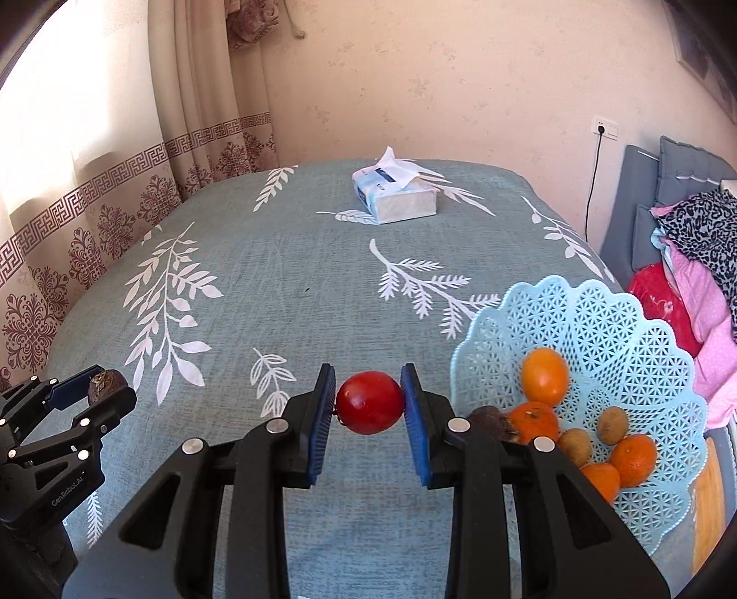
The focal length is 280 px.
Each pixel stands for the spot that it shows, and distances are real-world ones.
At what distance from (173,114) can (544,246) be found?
0.822 metres

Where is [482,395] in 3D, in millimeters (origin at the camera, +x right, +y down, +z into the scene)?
(75, 60, 163)

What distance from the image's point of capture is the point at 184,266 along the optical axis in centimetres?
35.3

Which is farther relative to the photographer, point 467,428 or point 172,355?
point 172,355

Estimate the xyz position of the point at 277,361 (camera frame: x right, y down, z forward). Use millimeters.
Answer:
(-73, 50, 228)

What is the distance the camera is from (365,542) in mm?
118

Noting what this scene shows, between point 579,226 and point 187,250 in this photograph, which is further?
point 579,226

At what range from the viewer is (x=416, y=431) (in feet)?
0.275

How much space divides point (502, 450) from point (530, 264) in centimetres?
28.5

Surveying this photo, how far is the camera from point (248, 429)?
7.14 inches

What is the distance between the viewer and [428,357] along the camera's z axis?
0.718ft

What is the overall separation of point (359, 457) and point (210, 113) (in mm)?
941

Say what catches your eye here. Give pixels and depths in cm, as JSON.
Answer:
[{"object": "basket", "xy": [594, 323], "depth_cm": 18.2}]

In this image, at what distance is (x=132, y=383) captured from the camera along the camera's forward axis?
208mm

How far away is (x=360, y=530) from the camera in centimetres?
12.4

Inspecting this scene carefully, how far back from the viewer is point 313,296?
11.26 inches

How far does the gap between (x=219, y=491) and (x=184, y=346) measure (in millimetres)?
234

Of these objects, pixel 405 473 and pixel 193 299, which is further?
pixel 193 299
